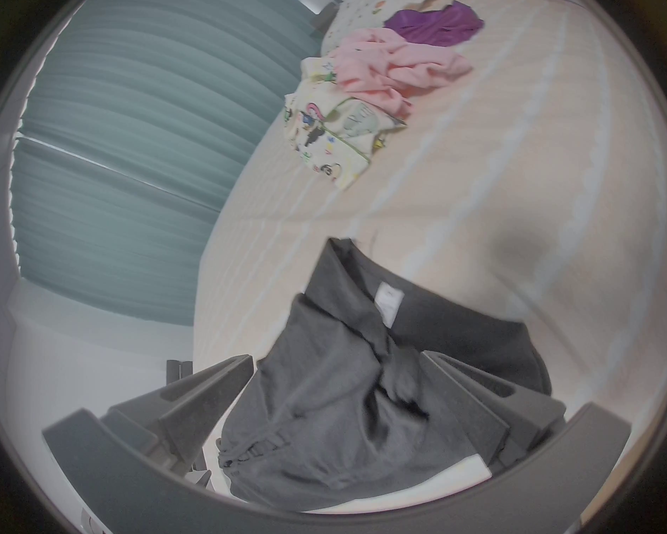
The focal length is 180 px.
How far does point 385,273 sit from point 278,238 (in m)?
0.220

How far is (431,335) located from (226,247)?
69.0 centimetres

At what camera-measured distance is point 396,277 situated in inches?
5.80

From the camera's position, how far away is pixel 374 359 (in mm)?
121

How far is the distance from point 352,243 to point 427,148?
128 mm

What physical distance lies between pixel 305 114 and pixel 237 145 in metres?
1.266

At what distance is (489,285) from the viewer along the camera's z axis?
98 mm

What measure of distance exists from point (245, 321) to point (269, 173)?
409mm

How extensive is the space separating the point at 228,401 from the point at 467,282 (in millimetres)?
155

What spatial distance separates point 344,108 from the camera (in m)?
0.181

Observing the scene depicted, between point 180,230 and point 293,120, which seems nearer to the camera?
point 293,120

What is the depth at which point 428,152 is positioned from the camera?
152mm

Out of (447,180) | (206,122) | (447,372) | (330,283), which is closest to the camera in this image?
(447,372)

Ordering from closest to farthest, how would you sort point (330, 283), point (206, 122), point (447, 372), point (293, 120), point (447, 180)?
1. point (447, 372)
2. point (447, 180)
3. point (330, 283)
4. point (293, 120)
5. point (206, 122)

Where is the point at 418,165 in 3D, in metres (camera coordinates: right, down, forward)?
(0.085, -0.101, 0.158)

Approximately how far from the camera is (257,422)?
0.685ft

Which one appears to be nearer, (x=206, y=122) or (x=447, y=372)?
(x=447, y=372)

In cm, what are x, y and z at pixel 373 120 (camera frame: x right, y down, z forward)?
(4.6, -16.8, 17.4)

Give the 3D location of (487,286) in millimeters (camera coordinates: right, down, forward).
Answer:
(102, 13, 99)

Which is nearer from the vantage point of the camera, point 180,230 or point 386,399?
point 386,399

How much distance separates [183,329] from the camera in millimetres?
1791

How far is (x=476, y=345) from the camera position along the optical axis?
0.288 ft

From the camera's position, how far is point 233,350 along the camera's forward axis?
0.342 metres
